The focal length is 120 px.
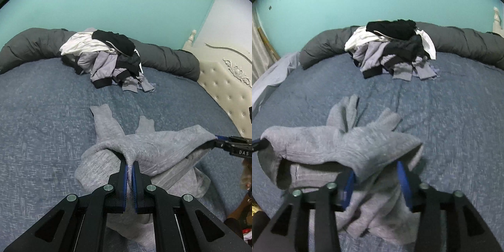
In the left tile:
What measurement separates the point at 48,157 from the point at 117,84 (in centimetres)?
44.1

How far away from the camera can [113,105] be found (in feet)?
1.480

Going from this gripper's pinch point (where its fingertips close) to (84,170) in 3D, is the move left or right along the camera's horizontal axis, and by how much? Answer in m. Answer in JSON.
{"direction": "left", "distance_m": 0.049}

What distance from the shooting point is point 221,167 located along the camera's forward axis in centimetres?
38.5

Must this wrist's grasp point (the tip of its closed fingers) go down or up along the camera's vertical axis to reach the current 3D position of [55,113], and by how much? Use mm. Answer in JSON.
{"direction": "up", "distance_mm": 83}

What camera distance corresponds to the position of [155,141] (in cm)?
16.1

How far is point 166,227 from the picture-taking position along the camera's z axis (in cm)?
4.1

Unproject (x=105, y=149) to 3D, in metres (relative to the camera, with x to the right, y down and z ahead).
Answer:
(-0.023, 0.027, 0.132)

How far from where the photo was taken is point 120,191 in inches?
3.01

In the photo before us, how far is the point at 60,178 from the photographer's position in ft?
0.747

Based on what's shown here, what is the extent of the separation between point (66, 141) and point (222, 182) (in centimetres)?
59.9

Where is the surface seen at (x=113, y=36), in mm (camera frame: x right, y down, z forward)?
(-65, -468, 494)

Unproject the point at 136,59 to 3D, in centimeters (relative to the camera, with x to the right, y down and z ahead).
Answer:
(5.5, -34.7, 55.7)

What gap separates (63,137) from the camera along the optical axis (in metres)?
0.297

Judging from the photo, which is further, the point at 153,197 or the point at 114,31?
the point at 114,31

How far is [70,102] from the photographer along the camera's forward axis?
0.387 metres

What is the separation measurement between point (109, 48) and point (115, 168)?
1.883 feet

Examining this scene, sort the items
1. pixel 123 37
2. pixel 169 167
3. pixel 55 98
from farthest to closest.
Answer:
pixel 123 37, pixel 55 98, pixel 169 167

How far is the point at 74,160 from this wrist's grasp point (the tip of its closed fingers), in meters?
0.199

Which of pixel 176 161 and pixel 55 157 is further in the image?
pixel 55 157

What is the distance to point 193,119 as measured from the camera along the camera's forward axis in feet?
1.838

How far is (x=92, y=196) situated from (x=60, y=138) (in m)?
0.276

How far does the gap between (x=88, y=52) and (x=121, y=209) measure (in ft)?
1.965

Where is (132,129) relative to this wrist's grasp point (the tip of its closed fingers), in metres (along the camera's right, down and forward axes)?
(0.019, -0.030, 0.271)

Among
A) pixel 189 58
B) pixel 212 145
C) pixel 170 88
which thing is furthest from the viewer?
pixel 189 58

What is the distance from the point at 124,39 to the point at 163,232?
0.740 meters

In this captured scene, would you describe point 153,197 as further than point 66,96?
No
